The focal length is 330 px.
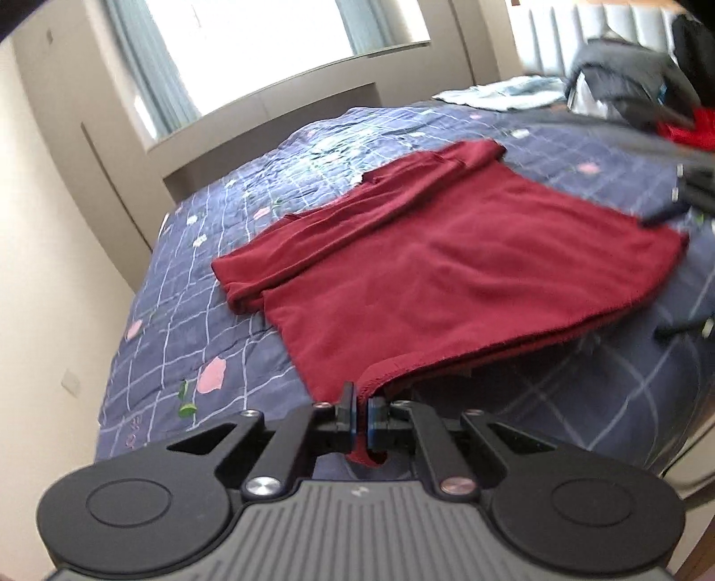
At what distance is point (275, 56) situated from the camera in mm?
1883

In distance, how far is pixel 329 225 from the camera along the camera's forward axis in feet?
1.529

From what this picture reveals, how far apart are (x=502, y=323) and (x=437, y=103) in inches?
56.16

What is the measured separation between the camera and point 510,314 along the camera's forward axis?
0.261 metres

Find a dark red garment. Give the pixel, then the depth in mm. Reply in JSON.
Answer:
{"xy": [447, 268], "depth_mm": 325}

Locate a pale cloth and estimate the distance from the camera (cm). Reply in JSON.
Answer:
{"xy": [505, 92], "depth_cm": 107.9}

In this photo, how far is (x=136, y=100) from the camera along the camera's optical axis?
1.447m

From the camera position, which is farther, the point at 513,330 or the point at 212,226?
the point at 212,226

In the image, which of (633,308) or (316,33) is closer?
(633,308)

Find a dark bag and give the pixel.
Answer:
[626,81]

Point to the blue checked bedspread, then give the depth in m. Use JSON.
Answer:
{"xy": [188, 277], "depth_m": 0.570}

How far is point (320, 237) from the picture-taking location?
44.3 centimetres

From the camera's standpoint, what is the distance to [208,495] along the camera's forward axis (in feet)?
0.174

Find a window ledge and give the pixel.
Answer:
(268, 112)

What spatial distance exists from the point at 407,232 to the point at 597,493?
0.390 meters

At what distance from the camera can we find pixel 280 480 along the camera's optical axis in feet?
0.202

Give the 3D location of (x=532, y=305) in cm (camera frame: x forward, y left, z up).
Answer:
(25.7, -14.6, 0.4)

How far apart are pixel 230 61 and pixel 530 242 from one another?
2.576m

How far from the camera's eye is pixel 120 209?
1520 millimetres

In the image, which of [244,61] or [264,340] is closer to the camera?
[264,340]

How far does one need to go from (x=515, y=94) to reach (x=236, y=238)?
1.249 m

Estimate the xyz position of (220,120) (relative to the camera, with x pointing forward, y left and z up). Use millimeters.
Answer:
(1537, 799, 1076)
